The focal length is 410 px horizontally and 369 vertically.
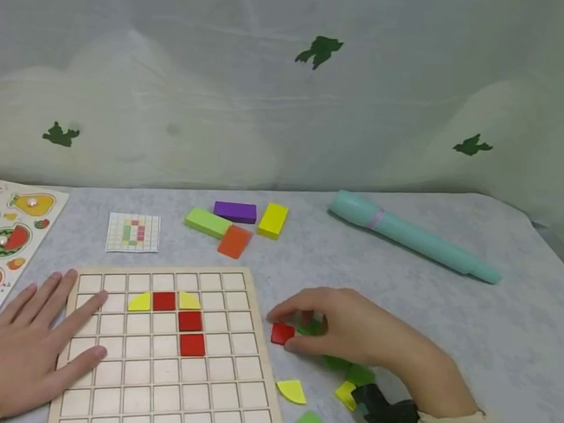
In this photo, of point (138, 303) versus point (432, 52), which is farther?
point (432, 52)

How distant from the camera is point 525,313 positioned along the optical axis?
0.60 metres

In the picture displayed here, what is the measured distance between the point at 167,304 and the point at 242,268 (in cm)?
11.5

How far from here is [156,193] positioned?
59.1cm

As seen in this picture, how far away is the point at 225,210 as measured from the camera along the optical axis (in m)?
0.59

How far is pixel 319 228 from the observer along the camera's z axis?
628mm

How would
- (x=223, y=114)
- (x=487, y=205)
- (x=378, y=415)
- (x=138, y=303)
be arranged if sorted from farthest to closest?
(x=487, y=205) > (x=223, y=114) > (x=138, y=303) > (x=378, y=415)

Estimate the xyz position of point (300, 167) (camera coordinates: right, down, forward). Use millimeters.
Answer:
(26, -75, 660)

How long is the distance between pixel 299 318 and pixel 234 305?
0.08 meters

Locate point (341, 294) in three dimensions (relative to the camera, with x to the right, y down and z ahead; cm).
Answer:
(5.9, 9.5, 45.2)

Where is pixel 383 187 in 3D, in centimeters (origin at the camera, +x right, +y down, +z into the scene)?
(16.4, -4.4, 74.5)

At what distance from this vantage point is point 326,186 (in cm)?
70.8

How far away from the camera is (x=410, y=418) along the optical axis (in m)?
0.39

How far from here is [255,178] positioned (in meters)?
0.66

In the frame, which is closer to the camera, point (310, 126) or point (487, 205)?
point (310, 126)

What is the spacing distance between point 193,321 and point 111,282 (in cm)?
11.2

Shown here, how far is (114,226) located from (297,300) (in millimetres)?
262

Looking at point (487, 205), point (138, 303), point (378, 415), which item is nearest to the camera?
point (378, 415)

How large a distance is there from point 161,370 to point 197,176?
328 millimetres

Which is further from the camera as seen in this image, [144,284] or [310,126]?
[310,126]

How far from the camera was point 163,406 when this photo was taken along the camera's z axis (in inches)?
15.34

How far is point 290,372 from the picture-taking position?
0.46 metres

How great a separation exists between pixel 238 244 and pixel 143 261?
130 mm
